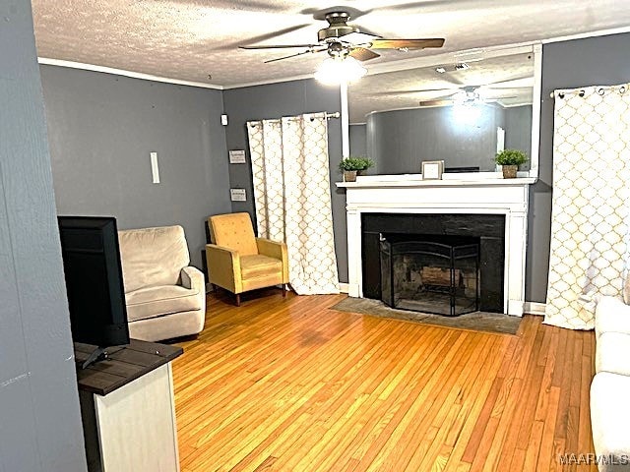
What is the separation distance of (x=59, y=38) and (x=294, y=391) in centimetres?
294

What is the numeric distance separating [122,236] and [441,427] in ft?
10.5

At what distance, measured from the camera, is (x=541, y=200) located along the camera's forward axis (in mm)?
4191

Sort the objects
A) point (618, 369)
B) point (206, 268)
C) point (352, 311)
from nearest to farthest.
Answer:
point (618, 369)
point (352, 311)
point (206, 268)

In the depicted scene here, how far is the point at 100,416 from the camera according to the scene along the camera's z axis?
1.62 m

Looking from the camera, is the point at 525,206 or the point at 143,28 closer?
the point at 143,28

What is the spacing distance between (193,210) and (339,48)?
308 cm

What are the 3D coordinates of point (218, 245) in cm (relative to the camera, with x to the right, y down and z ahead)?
(-108, 10, 528)

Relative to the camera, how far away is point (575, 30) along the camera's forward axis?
369 centimetres

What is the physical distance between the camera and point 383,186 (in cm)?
477

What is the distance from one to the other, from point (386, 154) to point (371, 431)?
2985 mm

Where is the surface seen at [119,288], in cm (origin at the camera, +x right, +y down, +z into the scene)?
(-69, 19, 168)

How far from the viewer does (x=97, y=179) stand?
4480 mm

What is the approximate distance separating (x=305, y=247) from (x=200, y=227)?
4.21ft

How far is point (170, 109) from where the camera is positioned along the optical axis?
5164mm

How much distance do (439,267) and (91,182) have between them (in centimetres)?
341

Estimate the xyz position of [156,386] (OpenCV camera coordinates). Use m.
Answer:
(-0.61, 0.58, 1.84)

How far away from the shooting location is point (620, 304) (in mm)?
3082

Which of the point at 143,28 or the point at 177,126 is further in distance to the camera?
the point at 177,126

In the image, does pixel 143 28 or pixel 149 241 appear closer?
pixel 143 28

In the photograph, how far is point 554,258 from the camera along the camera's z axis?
4086 millimetres

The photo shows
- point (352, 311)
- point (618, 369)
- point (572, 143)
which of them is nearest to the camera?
point (618, 369)

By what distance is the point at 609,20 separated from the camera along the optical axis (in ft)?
11.2
